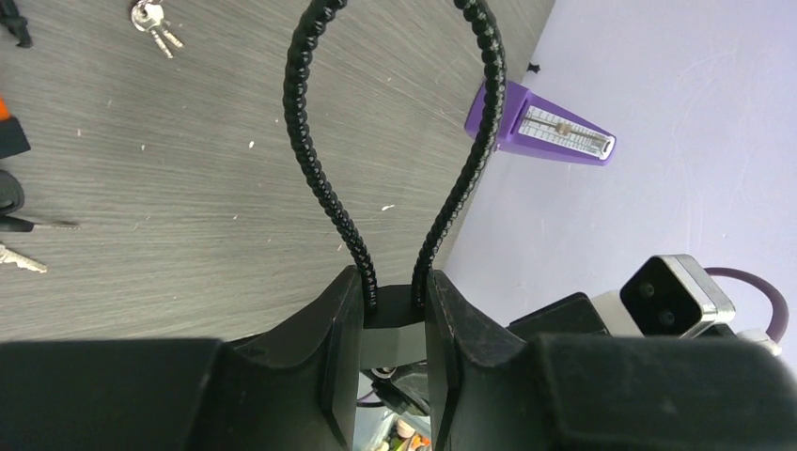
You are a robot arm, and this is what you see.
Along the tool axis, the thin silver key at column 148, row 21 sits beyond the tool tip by 155 millimeters.
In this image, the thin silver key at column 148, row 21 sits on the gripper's left.
